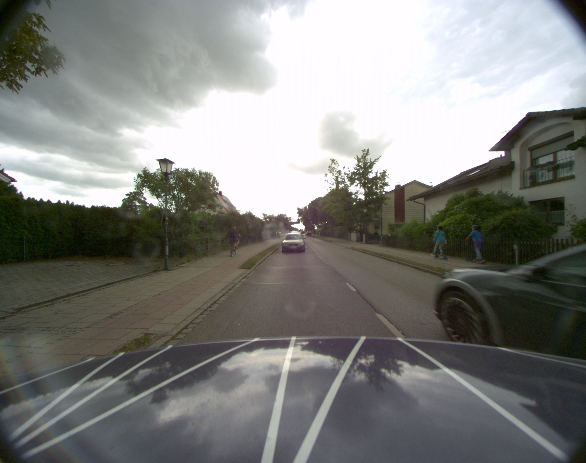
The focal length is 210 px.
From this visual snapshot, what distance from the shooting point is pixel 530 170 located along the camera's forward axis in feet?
33.9

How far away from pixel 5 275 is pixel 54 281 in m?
2.12

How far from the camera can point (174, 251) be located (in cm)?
1156

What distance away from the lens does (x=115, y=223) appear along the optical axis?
10.7 meters

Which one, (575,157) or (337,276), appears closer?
(337,276)

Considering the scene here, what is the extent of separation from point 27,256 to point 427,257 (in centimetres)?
1875

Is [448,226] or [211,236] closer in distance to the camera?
[448,226]

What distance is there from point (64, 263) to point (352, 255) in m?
14.8

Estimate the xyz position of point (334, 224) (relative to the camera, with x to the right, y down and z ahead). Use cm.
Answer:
(1022, -223, 5173)

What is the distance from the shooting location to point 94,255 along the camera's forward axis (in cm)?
1081

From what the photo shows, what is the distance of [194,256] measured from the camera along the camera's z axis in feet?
35.7

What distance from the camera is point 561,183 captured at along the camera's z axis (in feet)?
30.1

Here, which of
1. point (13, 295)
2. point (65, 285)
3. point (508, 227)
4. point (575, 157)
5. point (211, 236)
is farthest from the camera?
point (211, 236)

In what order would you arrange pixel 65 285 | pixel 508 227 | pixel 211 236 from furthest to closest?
1. pixel 211 236
2. pixel 508 227
3. pixel 65 285

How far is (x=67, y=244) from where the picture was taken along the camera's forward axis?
34.2ft

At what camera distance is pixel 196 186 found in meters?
9.61

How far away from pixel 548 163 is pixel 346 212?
2050 cm

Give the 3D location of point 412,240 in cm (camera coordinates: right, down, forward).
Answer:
(807, 46, 1410)

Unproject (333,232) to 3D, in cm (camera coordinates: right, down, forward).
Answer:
(898, -28, 4735)

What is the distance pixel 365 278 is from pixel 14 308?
8.77 meters

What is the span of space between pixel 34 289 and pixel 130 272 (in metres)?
2.44

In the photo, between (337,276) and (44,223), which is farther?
(44,223)

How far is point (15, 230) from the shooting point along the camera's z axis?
843 centimetres
